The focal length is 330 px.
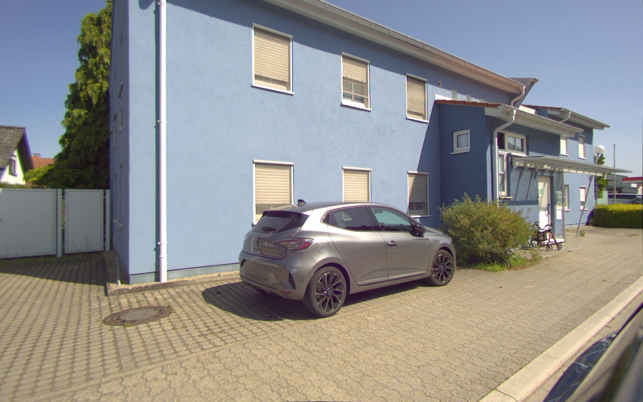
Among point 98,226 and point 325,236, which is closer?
point 325,236

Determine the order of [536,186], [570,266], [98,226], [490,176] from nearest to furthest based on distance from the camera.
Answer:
1. [570,266]
2. [490,176]
3. [98,226]
4. [536,186]

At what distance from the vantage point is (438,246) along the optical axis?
560 cm

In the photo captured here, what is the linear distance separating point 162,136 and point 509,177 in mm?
9393

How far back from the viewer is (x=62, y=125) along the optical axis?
13847mm

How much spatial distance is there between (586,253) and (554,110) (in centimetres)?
966

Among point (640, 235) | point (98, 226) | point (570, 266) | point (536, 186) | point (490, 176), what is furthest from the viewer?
point (640, 235)

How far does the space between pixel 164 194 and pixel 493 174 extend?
8279 millimetres

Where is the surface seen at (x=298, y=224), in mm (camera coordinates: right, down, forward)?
(-236, 336, 4262)

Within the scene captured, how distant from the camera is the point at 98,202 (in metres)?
10.00

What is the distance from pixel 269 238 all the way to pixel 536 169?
1012 centimetres

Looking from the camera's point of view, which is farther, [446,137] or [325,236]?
[446,137]

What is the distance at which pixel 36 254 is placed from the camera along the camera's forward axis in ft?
30.1

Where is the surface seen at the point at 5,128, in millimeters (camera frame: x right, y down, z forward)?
(-19559, -4151, 20881)

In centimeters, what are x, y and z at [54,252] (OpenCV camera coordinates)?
(-745, 152, 942)

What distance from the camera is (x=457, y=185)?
9905 mm

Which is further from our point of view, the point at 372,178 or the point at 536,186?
the point at 536,186

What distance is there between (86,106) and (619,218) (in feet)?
86.6

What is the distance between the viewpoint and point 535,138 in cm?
1073

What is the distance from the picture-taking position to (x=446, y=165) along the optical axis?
10.2m

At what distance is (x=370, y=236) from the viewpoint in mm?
4626

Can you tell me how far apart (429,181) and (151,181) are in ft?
25.0

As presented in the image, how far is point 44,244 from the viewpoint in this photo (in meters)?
9.30
